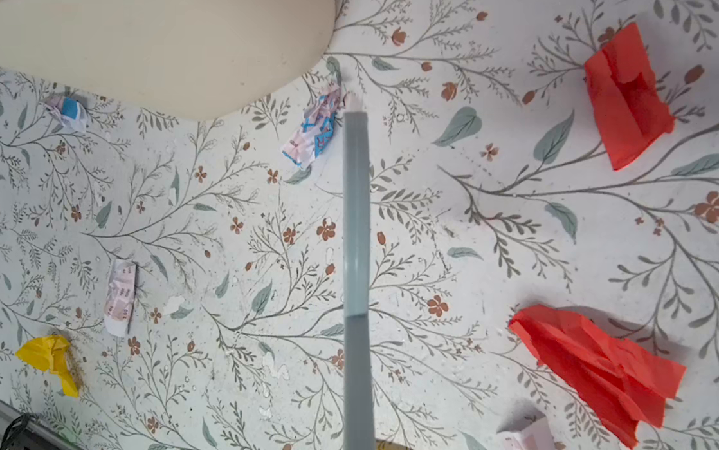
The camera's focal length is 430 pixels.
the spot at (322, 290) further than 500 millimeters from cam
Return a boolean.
False
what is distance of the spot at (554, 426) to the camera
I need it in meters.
0.257 meters.
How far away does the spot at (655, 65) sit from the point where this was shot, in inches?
9.9 inches.
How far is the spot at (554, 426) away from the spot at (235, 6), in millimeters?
304 millimeters.
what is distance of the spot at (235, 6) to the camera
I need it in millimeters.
265 millimeters.
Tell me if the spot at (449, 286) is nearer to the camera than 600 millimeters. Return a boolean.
True
